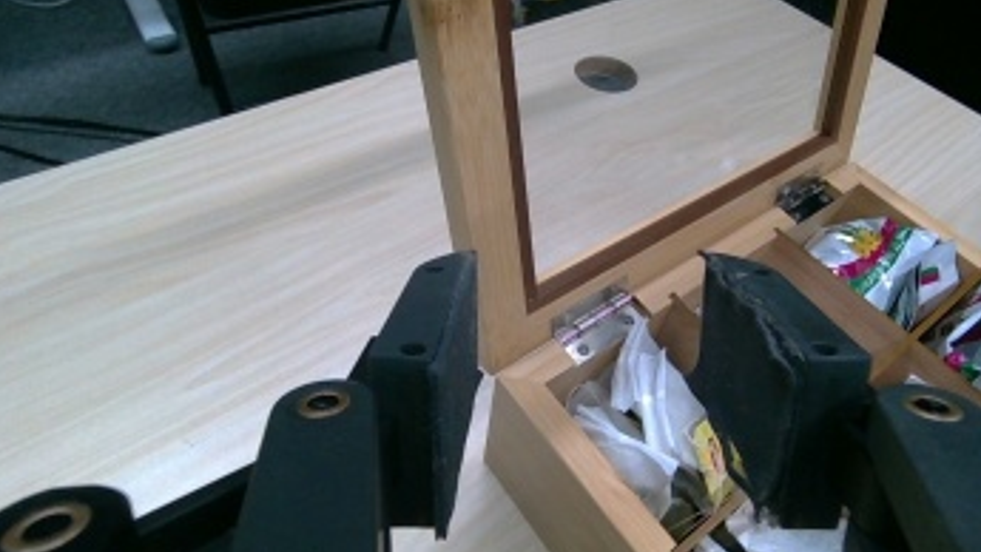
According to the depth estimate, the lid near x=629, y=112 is 215mm from the camera.
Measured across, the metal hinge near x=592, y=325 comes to 19mm.
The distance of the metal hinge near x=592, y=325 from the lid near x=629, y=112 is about 79mm.
